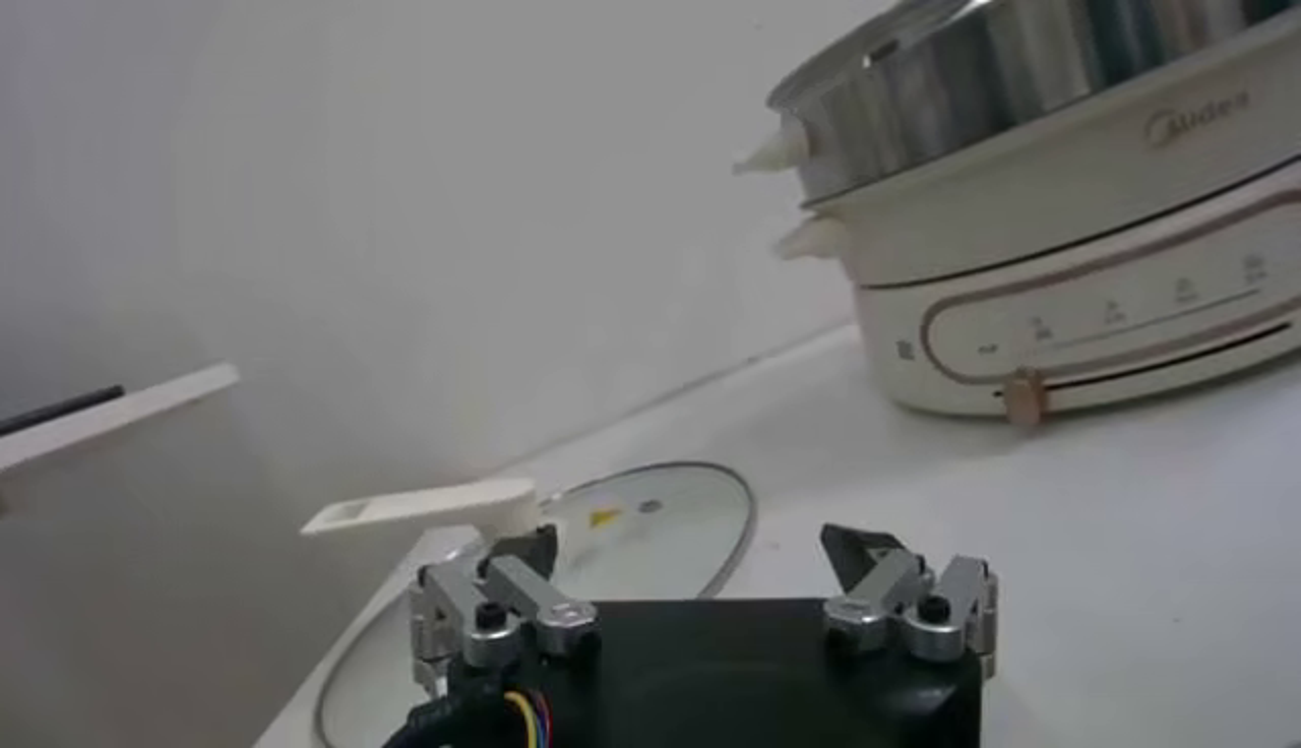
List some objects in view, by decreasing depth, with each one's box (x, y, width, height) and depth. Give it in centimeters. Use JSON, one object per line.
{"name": "glass pot lid", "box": [313, 463, 443, 285], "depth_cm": 39.5}
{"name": "white electric cooker", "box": [742, 0, 559, 423], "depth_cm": 29.6}

